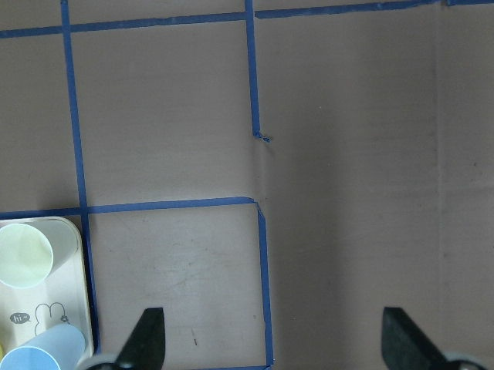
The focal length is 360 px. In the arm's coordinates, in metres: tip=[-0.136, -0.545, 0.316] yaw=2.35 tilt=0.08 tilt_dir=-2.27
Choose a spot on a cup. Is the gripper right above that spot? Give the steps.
Cup: at (35, 247)
Where the gripper would land: (262, 221)
Gap right in the picture ≈ -0.310 m
Gap up in the picture ≈ -0.029 m
Picture right, in the arm's axes = (cos(yaw), sin(yaw)) = (cos(2.35), sin(2.35)) = (-0.703, 0.711)
Picture up, in the arm's axes = (-sin(yaw), cos(yaw)) = (-0.711, -0.703)
Move = gap right × picture right + gap up × picture up = -0.310 × (-0.703, 0.711) + (-0.029) × (-0.711, -0.703) = (0.239, -0.200) m
Target = tip + move = (-0.136, -0.545) + (0.239, -0.200) = (0.103, -0.745) m
Length of the move = √(0.239² + (-0.200)²) = 0.312 m
Lined up (within 0.02 m)? 0.312 ≥ 0.02, so no
